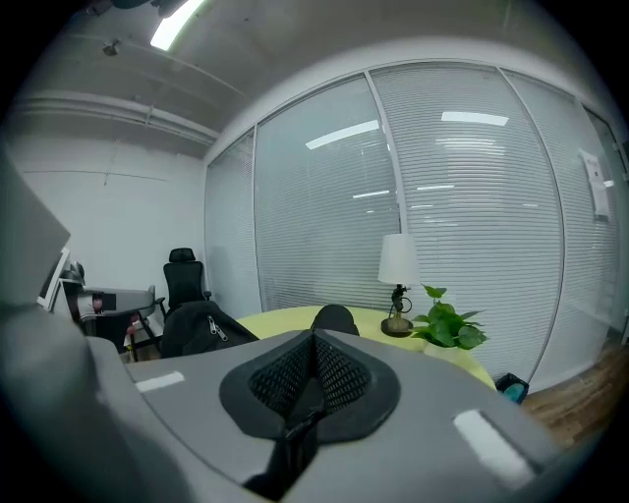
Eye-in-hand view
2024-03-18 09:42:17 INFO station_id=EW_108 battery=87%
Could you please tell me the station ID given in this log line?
EW_108
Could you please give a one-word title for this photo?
Office
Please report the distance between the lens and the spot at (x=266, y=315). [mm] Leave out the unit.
762
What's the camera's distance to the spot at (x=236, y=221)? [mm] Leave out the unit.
1339
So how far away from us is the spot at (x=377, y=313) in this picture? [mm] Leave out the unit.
689
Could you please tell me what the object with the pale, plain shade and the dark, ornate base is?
A table lamp
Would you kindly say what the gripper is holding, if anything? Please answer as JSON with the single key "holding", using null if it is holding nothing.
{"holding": null}
